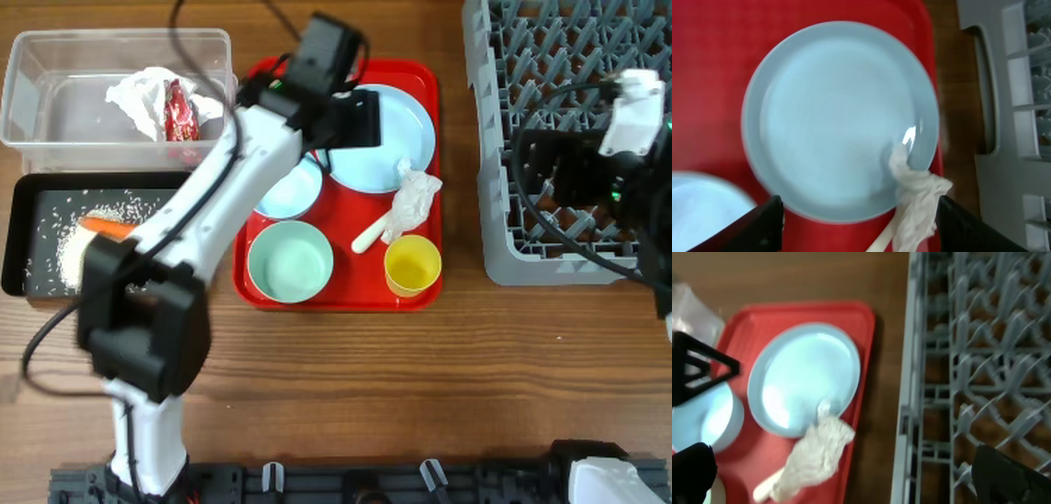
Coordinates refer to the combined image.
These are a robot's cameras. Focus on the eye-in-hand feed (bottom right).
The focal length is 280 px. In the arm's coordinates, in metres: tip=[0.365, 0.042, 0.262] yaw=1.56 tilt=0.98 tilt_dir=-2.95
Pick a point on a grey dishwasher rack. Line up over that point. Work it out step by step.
Grey dishwasher rack: pixel (1014, 332)
Going straight down, the gripper lands at: (899, 491)
Error right in the image ≈ 0.136 m
Error up in the image ≈ 0.157 m
Image right, in the arm's axes = (cos(yaw), sin(yaw)) = (cos(1.56), sin(1.56)) = (0.011, 1.000)
Image up, in the arm's axes = (-sin(yaw), cos(yaw)) = (-1.000, 0.011)
Move = error right × image right + error up × image up = 0.136 × (0.011, 1.000) + 0.157 × (-1.000, 0.011) = (-0.156, 0.138) m
Goal = tip + move = (0.365, 0.042) + (-0.156, 0.138) = (0.209, 0.180) m
Distance to move = √((-0.156)² + 0.138²) = 0.208 m
Lined up before the move (within 0.02 m)? 0.208 ≥ 0.02, so no
